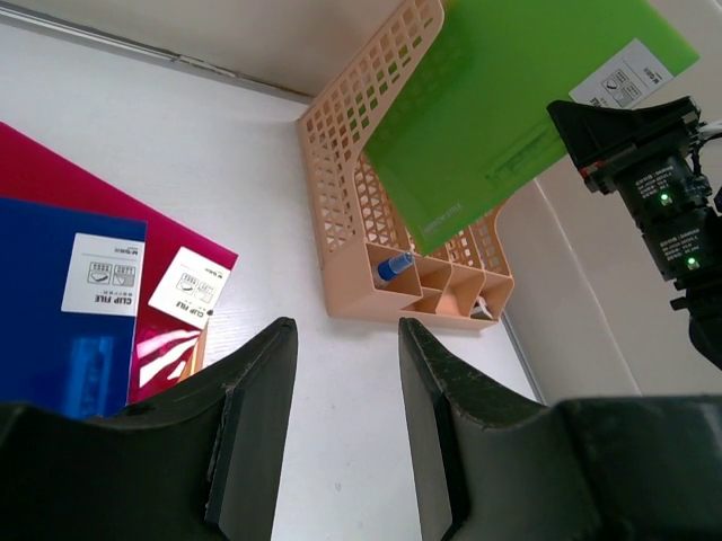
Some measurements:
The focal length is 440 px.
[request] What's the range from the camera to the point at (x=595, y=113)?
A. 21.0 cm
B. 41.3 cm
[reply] B. 41.3 cm
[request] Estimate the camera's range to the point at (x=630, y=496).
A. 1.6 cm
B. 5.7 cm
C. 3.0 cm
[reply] C. 3.0 cm
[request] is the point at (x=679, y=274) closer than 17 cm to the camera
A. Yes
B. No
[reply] B. No
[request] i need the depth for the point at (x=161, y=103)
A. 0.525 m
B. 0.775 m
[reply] A. 0.525 m
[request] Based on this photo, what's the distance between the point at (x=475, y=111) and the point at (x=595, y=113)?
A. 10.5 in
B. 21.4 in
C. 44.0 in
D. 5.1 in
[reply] D. 5.1 in
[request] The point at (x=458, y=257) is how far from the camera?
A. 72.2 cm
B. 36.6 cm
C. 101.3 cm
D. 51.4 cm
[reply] A. 72.2 cm
